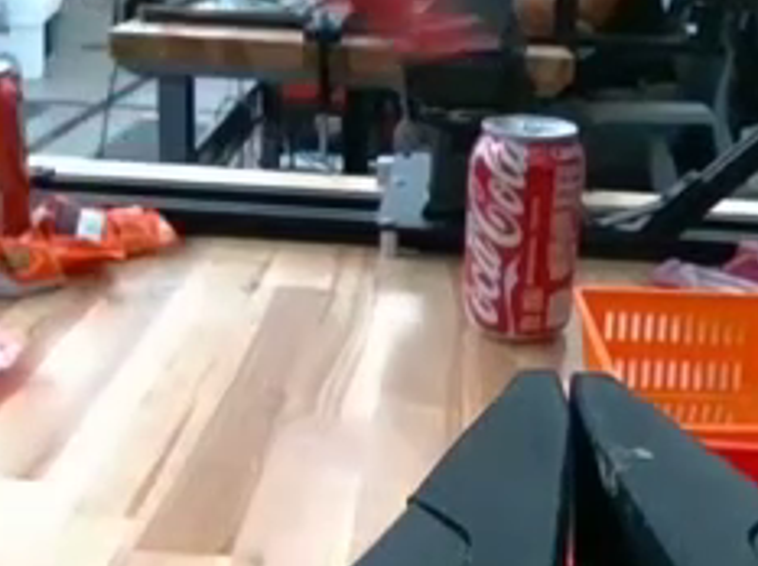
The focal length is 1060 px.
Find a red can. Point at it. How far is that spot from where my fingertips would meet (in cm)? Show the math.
Where the fingertips would meet: at (576, 427), depth ≈ 11.0 cm
Red can: at (525, 187), depth ≈ 58.6 cm
Forward = object depth - fingertip depth = 58.6 - 11.0 = 47.6 cm
Right of the fingertips ≈ 1.6 cm
Down from the fingertips ≈ -5.0 cm
Distance = √(forward² + right² + down²) = √(47.6² + 1.6² + (-5.0)²) = 47.9 cm
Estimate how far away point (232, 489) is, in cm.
45.3
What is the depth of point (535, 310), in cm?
60.9
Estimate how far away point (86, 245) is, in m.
0.670
